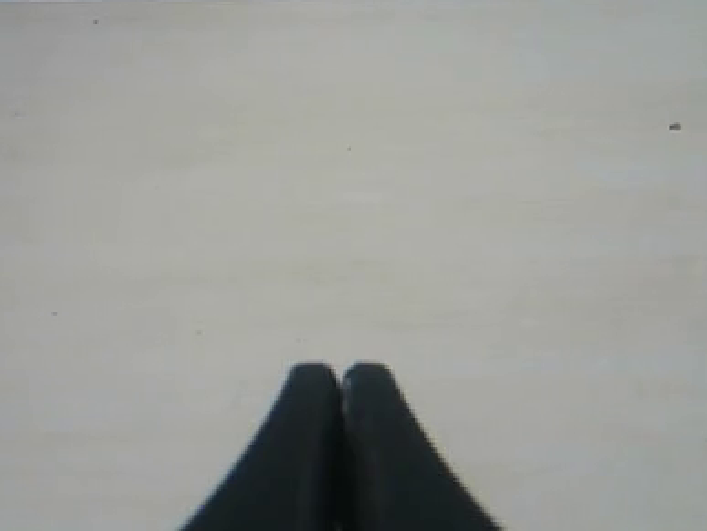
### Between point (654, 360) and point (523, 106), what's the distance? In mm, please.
Roughly 203 mm.

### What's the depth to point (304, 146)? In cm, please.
48.5 cm from the camera.

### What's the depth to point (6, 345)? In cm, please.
About 36.8 cm from the camera.

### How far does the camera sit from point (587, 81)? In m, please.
Maybe 0.543 m.

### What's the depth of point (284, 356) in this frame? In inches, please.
14.3 in from the camera.

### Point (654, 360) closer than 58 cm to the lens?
yes

